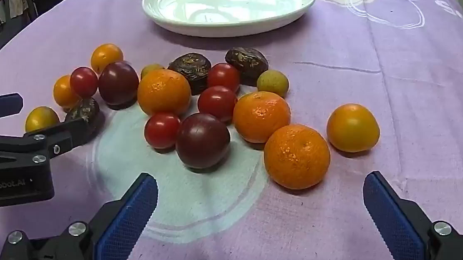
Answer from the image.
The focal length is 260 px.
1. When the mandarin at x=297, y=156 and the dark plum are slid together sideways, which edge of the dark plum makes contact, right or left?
right
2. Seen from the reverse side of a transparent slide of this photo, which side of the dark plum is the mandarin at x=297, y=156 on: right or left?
left
